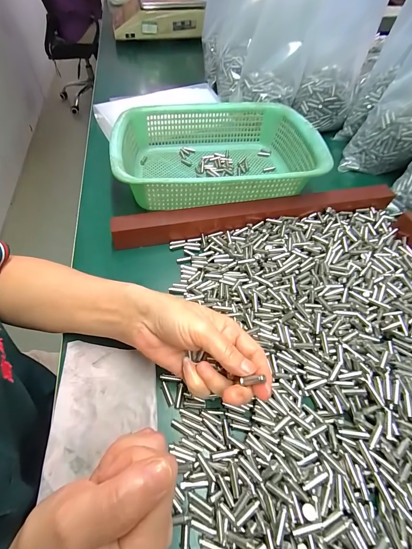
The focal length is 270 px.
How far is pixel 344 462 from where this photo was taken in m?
0.24

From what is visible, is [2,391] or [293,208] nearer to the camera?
[2,391]

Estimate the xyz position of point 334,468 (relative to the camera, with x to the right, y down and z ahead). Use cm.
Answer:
(9.7, 14.8, 23.6)

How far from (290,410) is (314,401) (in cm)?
2.9

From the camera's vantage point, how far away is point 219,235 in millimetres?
367

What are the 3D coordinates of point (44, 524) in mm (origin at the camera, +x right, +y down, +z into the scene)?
(-77, 116, 133)

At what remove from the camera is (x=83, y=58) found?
5.791 ft

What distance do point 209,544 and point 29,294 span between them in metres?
0.25

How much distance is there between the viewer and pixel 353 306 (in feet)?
1.02

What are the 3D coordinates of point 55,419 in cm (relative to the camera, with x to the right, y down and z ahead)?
(-13.5, 12.5, 24.1)

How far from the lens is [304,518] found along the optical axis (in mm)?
211

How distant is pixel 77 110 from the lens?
1987mm

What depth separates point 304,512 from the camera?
0.693 feet

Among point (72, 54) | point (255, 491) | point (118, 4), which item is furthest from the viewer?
point (72, 54)

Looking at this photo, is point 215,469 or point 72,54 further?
point 72,54

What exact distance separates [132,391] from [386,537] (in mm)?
210

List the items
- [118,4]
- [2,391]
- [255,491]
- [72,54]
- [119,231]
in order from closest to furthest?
[2,391] < [255,491] < [119,231] < [118,4] < [72,54]

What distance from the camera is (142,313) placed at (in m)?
0.23

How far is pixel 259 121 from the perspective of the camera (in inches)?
18.58

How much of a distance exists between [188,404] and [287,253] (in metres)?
0.21

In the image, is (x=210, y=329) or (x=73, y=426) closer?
(x=210, y=329)

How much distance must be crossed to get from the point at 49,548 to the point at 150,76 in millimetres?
1160

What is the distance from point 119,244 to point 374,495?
1.106 feet
